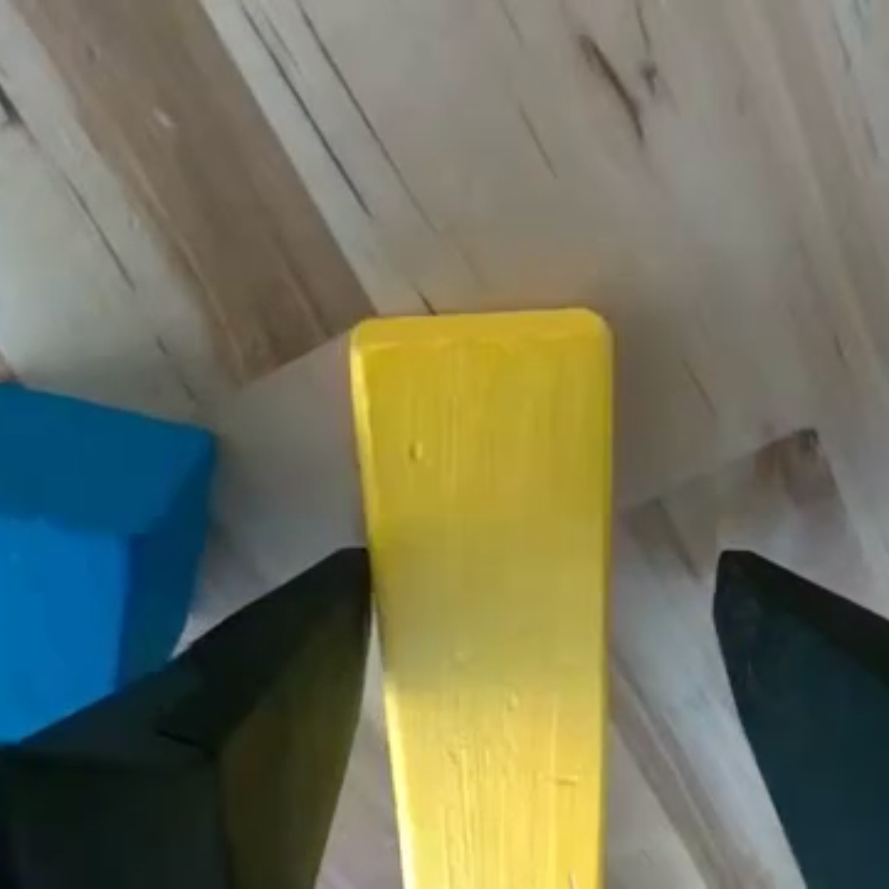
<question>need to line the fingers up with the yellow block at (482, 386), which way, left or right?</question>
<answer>left</answer>
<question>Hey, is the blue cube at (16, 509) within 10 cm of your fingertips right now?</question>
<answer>yes</answer>
